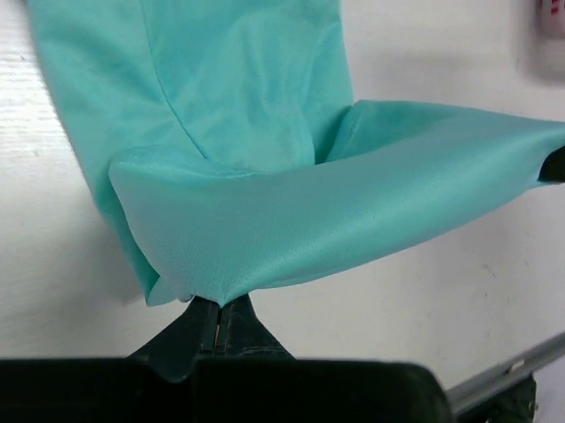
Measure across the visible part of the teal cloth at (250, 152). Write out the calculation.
True size ≈ 26.8 cm
Opposite edges: (76, 152), (550, 152)
Size in pixels = 550 − 76 = 474 px
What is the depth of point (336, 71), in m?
0.32
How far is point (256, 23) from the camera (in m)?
0.28
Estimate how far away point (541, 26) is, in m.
0.44
